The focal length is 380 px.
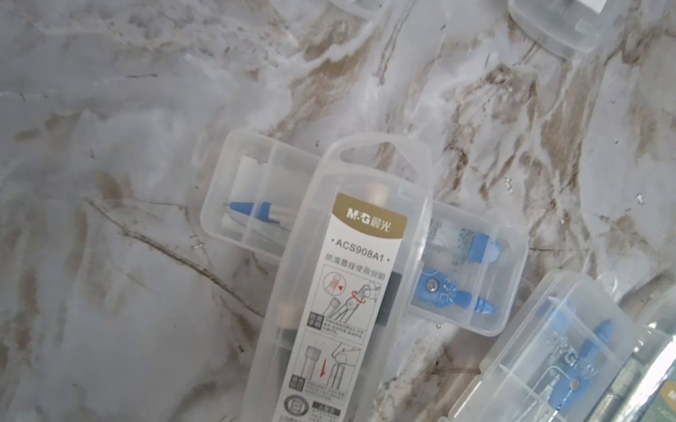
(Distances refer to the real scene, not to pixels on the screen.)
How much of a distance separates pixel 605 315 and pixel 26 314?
0.237 meters

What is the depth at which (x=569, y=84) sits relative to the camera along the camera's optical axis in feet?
0.546

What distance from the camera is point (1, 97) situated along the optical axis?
0.185 meters

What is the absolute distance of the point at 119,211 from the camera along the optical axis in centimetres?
17.3

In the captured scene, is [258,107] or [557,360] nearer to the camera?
[557,360]

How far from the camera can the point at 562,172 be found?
0.160 meters

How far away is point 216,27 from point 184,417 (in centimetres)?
15.5

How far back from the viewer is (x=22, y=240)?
0.174 m

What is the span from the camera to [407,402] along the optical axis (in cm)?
14.9

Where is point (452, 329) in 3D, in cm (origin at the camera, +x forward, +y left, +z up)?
(15.3, -4.9, -4.8)

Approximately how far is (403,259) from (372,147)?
0.190ft

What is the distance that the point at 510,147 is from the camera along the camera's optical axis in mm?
164

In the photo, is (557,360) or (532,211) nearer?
(557,360)

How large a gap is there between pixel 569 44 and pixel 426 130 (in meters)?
0.067

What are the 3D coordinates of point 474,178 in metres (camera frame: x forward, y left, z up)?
(0.162, -0.060, 0.012)

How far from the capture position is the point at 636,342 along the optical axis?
0.137 m

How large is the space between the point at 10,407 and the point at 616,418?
0.245m

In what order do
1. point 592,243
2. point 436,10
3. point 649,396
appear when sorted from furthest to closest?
point 436,10, point 592,243, point 649,396

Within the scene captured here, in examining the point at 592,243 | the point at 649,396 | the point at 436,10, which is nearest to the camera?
the point at 649,396

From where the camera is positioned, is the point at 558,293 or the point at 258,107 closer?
the point at 558,293

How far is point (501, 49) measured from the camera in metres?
0.172

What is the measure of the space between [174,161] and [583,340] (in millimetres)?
181

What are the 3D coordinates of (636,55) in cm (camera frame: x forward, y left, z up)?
(16.6, -13.4, 6.5)
